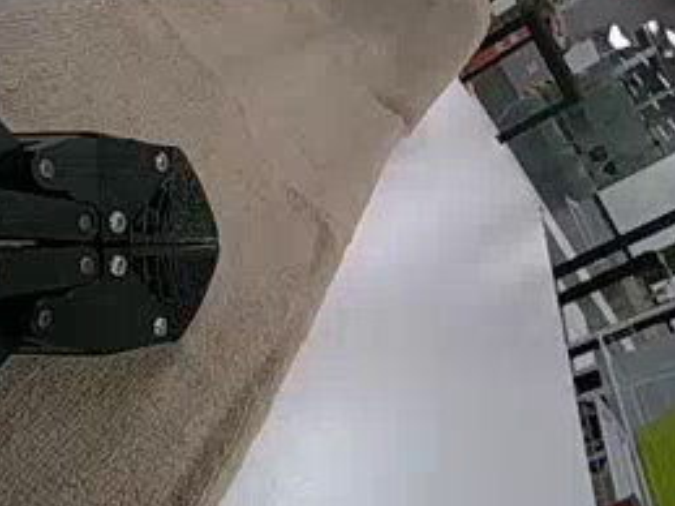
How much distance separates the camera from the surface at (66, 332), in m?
0.149 m.
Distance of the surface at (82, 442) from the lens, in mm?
165 mm.
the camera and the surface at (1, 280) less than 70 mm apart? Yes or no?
No.
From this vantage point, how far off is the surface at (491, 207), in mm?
647 mm.
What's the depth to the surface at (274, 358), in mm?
236 mm.
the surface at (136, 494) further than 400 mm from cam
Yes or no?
No.
